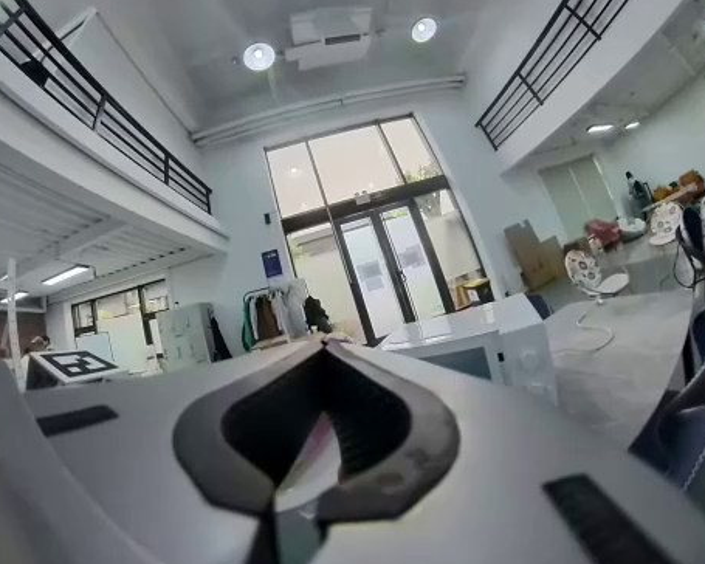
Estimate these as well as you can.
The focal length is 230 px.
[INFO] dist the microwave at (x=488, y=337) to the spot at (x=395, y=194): 4.11 m.
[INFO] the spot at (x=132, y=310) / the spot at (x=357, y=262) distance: 4.57 m.
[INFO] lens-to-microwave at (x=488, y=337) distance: 0.51 m.
